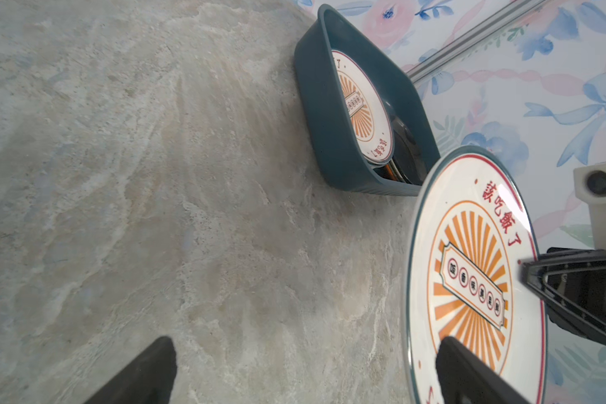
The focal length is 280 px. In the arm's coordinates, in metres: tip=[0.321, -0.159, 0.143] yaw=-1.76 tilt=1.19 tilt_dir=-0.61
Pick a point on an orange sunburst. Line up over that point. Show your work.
Orange sunburst: at (474, 280)
Where the gripper would land: (160, 357)
Offset right in the picture ≈ 0.126 m
Offset up in the picture ≈ 0.038 m
Picture right, in the arm's axes = (cos(yaw), sin(yaw)) = (cos(-1.76), sin(-1.76)) = (-0.188, -0.982)
Picture up, in the arm's axes = (-sin(yaw), cos(yaw)) = (0.982, -0.188)
Move = offset right × picture right + offset up × picture up = 0.126 × (-0.188, -0.982) + 0.038 × (0.982, -0.188) = (0.014, -0.131) m
Target = tip + move = (0.321, -0.159) + (0.014, -0.131) = (0.335, -0.290) m
Distance to move = √(0.014² + (-0.131)²) = 0.132 m
Lined up to begin with (within 0.02 m)? 0.132 ≥ 0.02, so no
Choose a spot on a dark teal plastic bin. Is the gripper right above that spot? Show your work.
Dark teal plastic bin: at (322, 116)
Where the gripper would land: (160, 357)
Offset right in the picture ≈ 0.115 m
Offset up in the picture ≈ 0.244 m
Picture right, in the arm's axes = (cos(yaw), sin(yaw)) = (cos(-1.76), sin(-1.76)) = (-0.188, -0.982)
Picture up, in the arm's axes = (-sin(yaw), cos(yaw)) = (0.982, -0.188)
Move = offset right × picture right + offset up × picture up = 0.115 × (-0.188, -0.982) + 0.244 × (0.982, -0.188) = (0.218, -0.159) m
Target = tip + move = (0.321, -0.159) + (0.218, -0.159) = (0.539, -0.318) m
Distance to move = √(0.218² + (-0.159)²) = 0.270 m
Lined up (within 0.02 m)? 0.270 ≥ 0.02, so no
